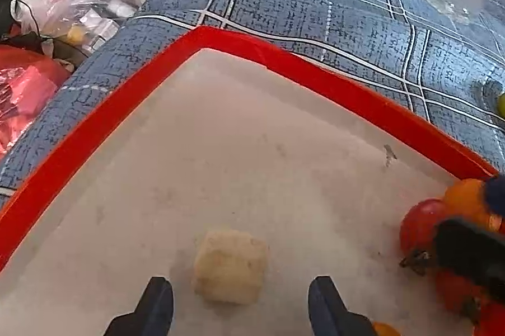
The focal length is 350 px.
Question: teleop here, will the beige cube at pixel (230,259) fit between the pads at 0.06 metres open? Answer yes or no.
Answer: yes

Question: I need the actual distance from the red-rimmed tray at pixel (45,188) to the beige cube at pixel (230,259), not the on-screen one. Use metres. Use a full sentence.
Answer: A straight line from the red-rimmed tray at pixel (45,188) to the beige cube at pixel (230,259) would be 0.079 metres long.

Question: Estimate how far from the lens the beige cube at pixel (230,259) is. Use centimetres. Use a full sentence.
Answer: The beige cube at pixel (230,259) lies at roughly 12.4 centimetres from the camera.

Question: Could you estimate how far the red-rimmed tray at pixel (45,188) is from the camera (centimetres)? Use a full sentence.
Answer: From the lens, the red-rimmed tray at pixel (45,188) is about 12.2 centimetres away.

